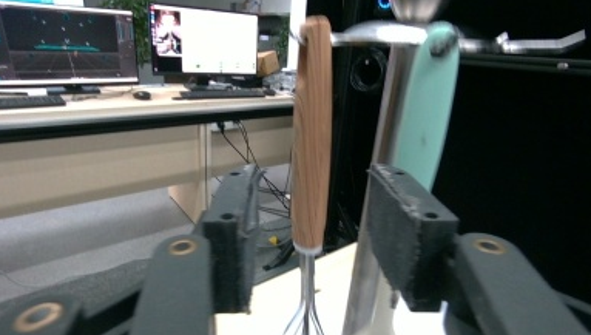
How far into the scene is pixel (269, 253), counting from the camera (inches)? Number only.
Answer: 68.4
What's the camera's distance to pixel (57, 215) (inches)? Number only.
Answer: 77.2
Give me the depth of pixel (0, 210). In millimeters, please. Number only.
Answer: 1273
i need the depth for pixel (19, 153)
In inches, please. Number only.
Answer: 48.9
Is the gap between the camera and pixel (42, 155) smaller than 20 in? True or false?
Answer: False.
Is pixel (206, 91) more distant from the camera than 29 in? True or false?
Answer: True.
